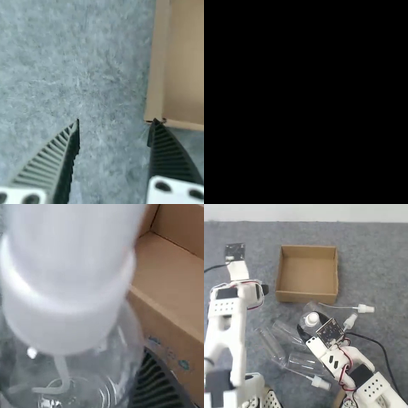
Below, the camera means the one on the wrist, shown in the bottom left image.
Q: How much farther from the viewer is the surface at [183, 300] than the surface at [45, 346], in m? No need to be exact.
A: 0.20 m
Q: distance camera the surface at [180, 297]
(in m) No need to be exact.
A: 0.29 m
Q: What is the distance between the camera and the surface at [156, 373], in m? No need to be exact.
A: 0.11 m
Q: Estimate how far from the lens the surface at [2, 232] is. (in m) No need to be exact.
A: 0.31 m
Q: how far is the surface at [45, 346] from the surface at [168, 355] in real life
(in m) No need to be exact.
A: 0.15 m
